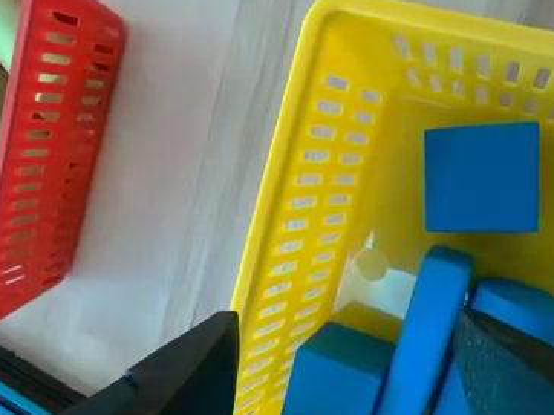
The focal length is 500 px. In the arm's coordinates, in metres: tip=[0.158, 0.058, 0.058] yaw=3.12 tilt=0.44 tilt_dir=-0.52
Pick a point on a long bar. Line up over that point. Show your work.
Long bar: at (417, 357)
Where the gripper would land: (416, 273)
Gap right in the image ≈ 0.005 m
Gap up in the image ≈ -0.022 m
Image right, in the arm's axes = (cos(yaw), sin(yaw)) = (cos(3.12), sin(3.12)) = (-1.000, 0.022)
Image up, in the arm's axes = (-sin(yaw), cos(yaw)) = (-0.022, -1.000)
Move = gap right · image right + gap up · image up = 0.005 · (-1.000, 0.022) + (-0.022) · (-0.022, -1.000) = (-0.005, 0.022) m
Goal = tip + move = (0.158, 0.058) + (-0.005, 0.022) = (0.153, 0.080) m
Distance to move = √((-0.005)² + 0.022²) = 0.023 m
Lined up before the move (within 0.02 m)? 0.023 ≥ 0.02, so no
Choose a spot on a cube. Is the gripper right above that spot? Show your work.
Cube: at (481, 179)
Where the gripper would land: (416, 273)
Gap right in the image ≈ 0.022 m
Gap up in the image ≈ 0.033 m
Image right, in the arm's axes = (cos(yaw), sin(yaw)) = (cos(3.12), sin(3.12)) = (-1.000, 0.022)
Image up, in the arm's axes = (-sin(yaw), cos(yaw)) = (-0.022, -1.000)
Move = gap right · image right + gap up · image up = 0.022 · (-1.000, 0.022) + 0.033 · (-0.022, -1.000) = (-0.023, -0.033) m
Goal = tip + move = (0.158, 0.058) + (-0.023, -0.033) = (0.135, 0.025) m
Distance to move = √((-0.023)² + (-0.033)²) = 0.040 m
Lined up (within 0.02 m)? 0.040 ≥ 0.02, so no
